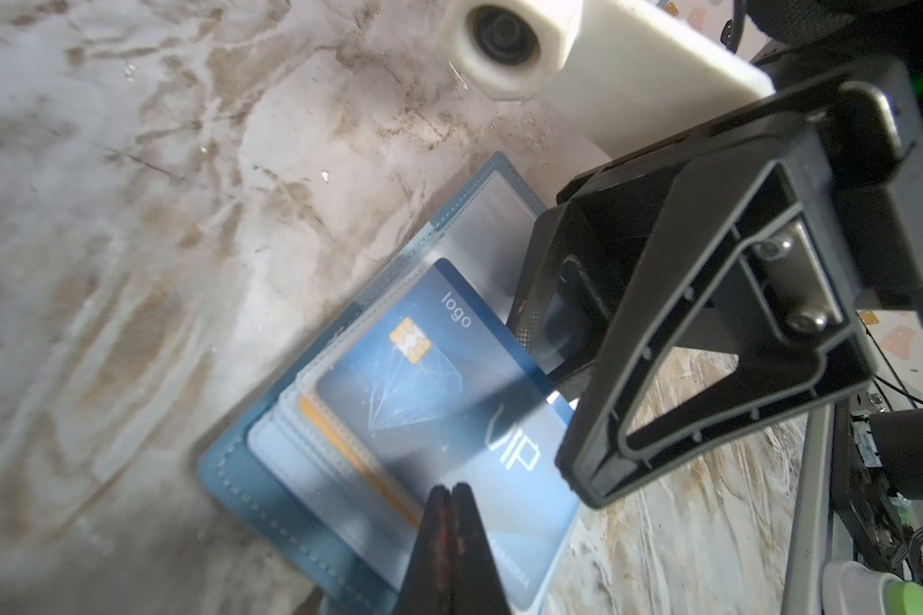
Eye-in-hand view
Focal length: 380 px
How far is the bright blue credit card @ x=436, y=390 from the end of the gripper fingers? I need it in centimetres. 2.7cm
